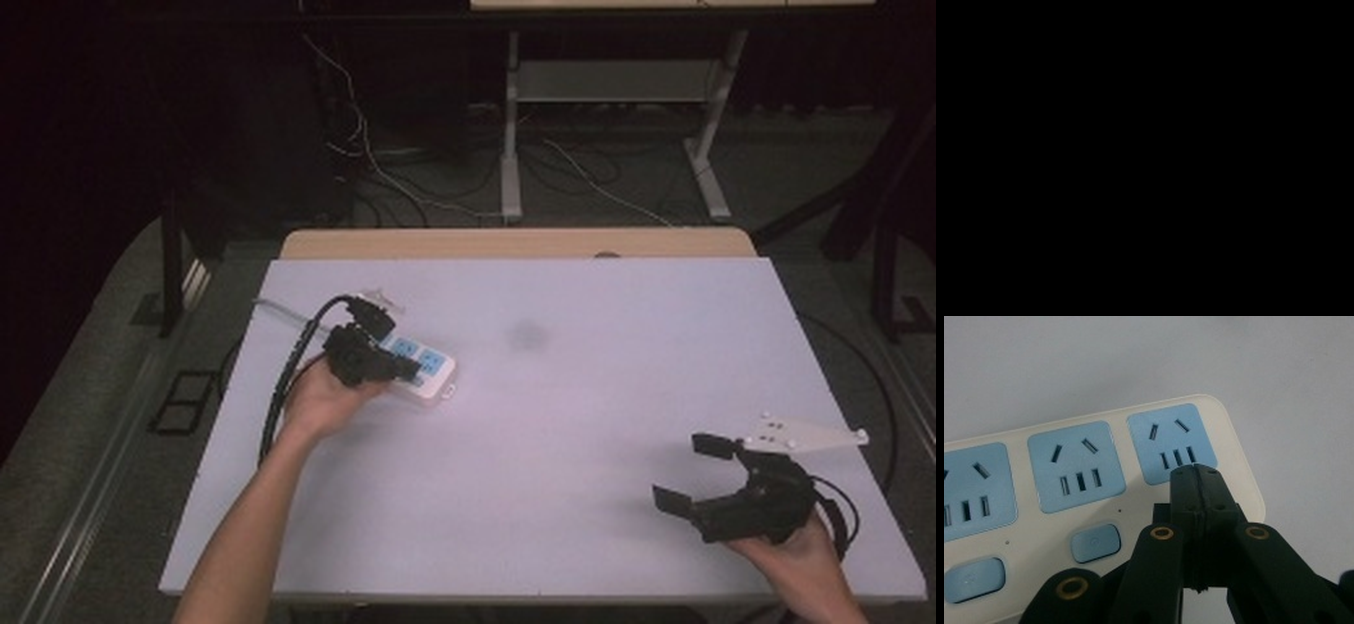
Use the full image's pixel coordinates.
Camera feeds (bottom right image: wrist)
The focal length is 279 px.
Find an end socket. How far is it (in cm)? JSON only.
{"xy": [1174, 442], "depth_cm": 12.5}
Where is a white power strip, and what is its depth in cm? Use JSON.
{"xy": [1025, 508], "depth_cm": 10.5}
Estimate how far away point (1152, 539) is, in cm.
6.9
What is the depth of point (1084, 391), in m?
0.160
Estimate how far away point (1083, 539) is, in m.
0.105
